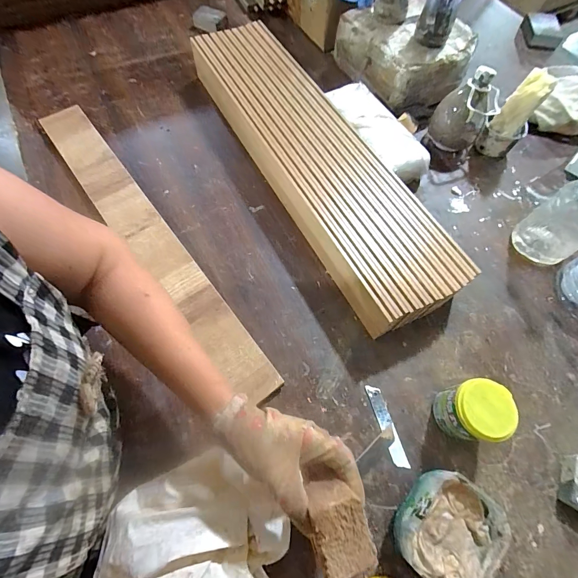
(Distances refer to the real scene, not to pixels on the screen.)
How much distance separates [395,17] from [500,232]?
17.34 inches

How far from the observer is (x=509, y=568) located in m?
0.362

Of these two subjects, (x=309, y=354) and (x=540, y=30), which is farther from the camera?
(x=540, y=30)

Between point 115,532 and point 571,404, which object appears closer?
point 115,532

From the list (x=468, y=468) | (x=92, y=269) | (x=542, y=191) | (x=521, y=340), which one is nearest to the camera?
(x=92, y=269)

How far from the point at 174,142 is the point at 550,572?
82.6 centimetres

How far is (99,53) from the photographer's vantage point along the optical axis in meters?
0.726

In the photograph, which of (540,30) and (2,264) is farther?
(540,30)

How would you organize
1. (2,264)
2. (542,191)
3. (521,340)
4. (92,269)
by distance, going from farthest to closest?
(542,191)
(521,340)
(92,269)
(2,264)

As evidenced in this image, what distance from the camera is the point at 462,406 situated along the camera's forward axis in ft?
1.201

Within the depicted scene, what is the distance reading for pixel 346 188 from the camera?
491mm

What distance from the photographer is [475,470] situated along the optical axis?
39.8 centimetres

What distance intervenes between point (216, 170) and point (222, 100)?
0.585 feet

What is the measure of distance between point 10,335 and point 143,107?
0.609m

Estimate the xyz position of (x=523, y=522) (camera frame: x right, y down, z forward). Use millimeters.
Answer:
(273, 271, 379)

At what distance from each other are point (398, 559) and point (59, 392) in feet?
1.270

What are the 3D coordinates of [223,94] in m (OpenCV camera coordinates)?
(-0.133, -0.393, 0.659)

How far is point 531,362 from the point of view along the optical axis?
45.6cm

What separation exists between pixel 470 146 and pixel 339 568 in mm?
653

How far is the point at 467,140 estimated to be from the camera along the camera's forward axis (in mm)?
574

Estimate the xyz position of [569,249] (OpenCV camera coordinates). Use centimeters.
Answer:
(42.9, -6.0, 49.8)

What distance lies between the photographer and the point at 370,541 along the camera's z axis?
27.5 cm

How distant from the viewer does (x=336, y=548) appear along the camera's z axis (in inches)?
10.46
